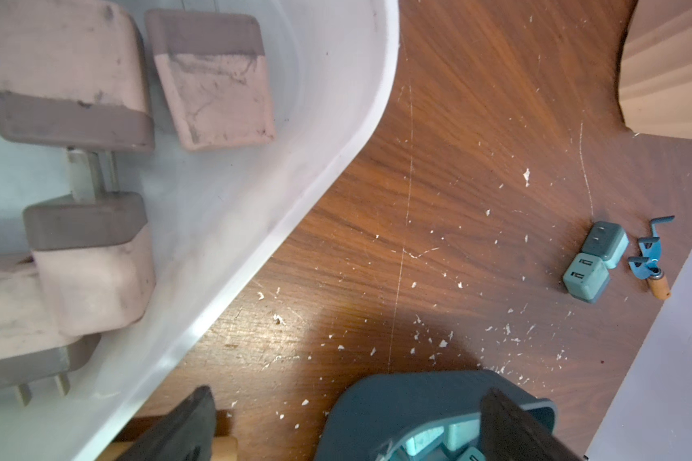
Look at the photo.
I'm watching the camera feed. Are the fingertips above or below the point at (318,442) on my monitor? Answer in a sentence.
The fingertips appear above the point at (318,442) in the image.
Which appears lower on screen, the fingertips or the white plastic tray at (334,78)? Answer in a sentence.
In the camera image, the fingertips appear lower than the white plastic tray at (334,78).
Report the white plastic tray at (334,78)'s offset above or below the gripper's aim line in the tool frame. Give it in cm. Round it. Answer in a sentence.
It's 9cm up.
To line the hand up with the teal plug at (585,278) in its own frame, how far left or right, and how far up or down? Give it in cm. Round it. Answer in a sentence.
You'd move 28cm right and 10cm down.
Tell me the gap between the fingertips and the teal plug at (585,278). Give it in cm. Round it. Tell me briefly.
Approximately 35cm.
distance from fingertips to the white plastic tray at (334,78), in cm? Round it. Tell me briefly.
Approximately 12cm.
